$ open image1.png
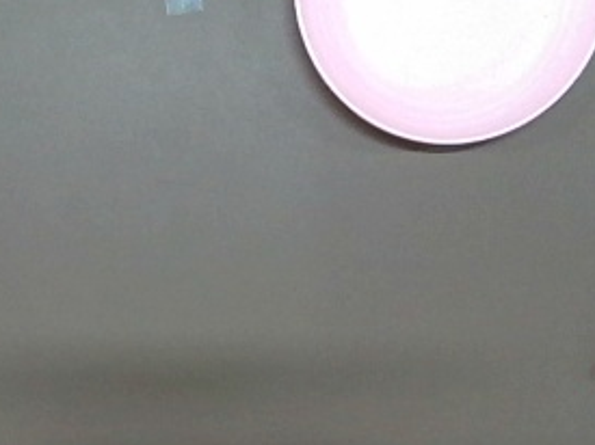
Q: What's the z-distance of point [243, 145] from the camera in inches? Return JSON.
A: {"estimate_in": 22.1}
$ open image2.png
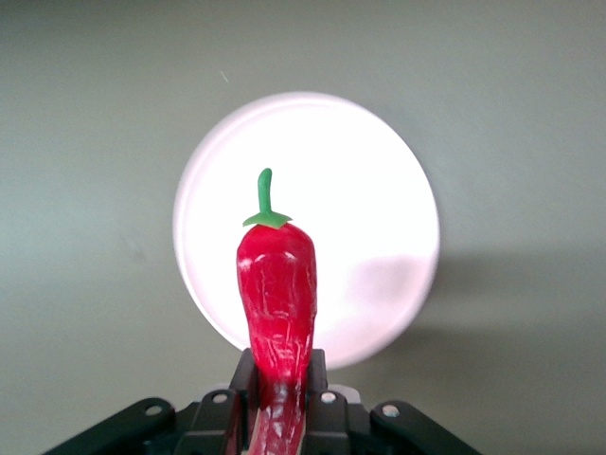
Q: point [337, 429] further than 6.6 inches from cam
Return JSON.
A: {"estimate": false}
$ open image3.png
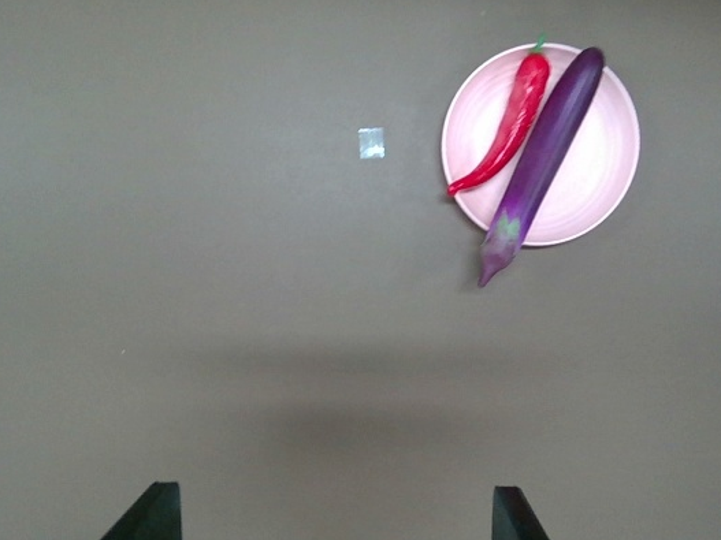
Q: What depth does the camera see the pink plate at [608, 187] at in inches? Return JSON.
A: {"estimate_in": 21.1}
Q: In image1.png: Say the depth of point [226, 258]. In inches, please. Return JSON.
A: {"estimate_in": 22.2}
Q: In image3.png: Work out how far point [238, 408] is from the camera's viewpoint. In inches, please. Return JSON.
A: {"estimate_in": 22.7}
